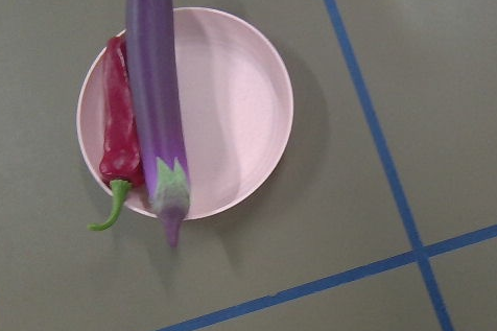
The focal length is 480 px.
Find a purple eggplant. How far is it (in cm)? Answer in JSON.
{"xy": [149, 23], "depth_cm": 41.1}
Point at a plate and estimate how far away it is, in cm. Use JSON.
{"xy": [235, 87], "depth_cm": 45.7}
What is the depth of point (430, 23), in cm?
44.8
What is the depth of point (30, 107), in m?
0.483
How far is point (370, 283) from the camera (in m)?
0.424
